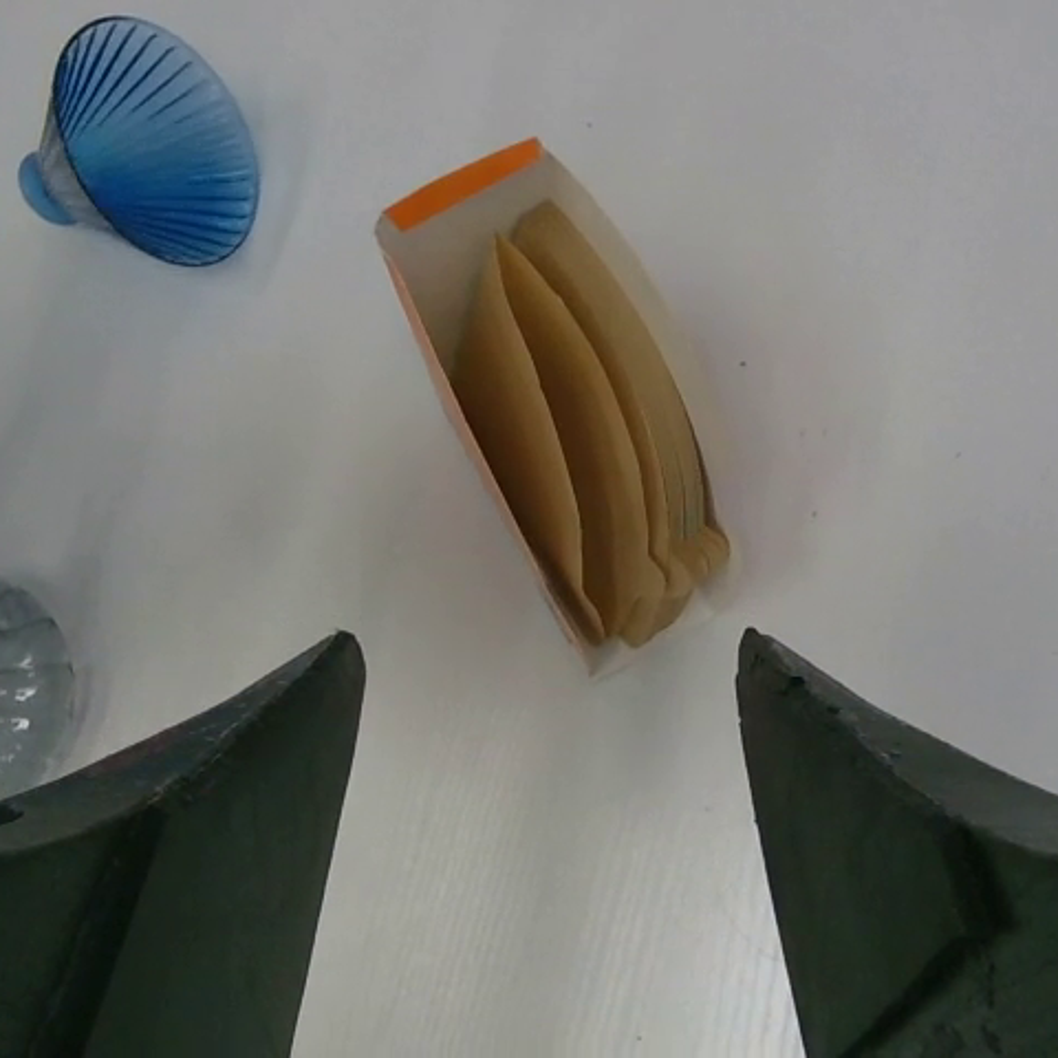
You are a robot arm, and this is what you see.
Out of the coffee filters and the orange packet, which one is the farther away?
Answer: the coffee filters
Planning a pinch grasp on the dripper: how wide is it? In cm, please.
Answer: roughly 9.7 cm
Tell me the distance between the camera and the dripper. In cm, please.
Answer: roughly 38.3 cm
